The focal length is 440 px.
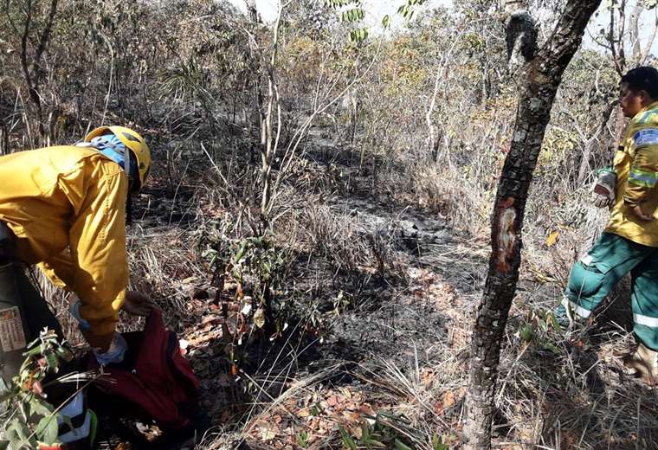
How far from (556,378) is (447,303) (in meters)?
1.18

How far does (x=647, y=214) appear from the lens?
2607 mm

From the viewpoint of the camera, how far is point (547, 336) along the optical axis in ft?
8.87

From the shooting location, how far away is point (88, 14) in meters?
5.49

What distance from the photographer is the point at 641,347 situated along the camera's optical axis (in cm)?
271

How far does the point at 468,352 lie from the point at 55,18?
6.27m

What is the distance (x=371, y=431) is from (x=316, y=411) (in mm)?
416

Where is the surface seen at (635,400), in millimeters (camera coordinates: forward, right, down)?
(2387, 1673, 958)

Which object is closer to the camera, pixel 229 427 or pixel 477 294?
pixel 229 427

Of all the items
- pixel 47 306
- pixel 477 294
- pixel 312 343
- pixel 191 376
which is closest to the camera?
pixel 47 306

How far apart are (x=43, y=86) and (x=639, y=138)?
525 cm

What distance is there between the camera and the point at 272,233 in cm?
278

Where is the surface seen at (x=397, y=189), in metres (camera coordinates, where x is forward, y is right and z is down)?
(6.38, 1.01, -0.51)

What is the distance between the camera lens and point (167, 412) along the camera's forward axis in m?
2.02

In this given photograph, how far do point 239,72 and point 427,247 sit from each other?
2792mm

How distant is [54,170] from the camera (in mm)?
1594

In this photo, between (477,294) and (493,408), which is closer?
(493,408)

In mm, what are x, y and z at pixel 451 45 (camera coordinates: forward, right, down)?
(7180, 2015, -2954)

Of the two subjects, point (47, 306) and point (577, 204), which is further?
point (577, 204)

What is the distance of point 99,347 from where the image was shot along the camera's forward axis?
1.86 m

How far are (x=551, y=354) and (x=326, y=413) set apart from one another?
54.4 inches

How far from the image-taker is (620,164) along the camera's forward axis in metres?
2.80

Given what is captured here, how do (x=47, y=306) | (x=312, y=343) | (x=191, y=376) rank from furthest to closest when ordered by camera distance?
(x=312, y=343) > (x=191, y=376) > (x=47, y=306)
